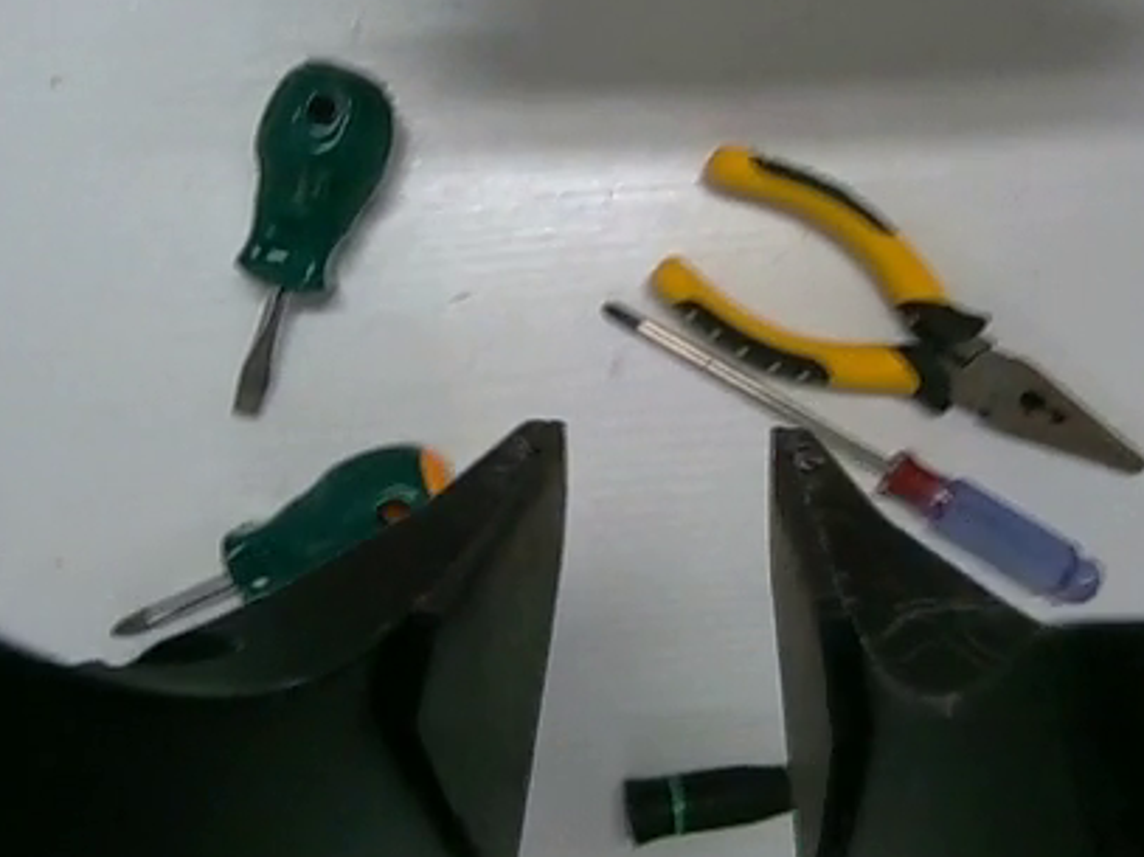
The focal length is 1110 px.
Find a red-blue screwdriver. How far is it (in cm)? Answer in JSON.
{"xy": [965, 512], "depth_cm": 33.0}
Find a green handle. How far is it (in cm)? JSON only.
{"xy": [327, 119], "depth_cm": 28.6}
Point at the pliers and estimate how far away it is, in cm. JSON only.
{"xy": [945, 369], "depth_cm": 33.0}
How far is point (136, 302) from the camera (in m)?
0.302
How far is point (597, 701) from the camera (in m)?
0.321
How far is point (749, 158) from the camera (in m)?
0.322
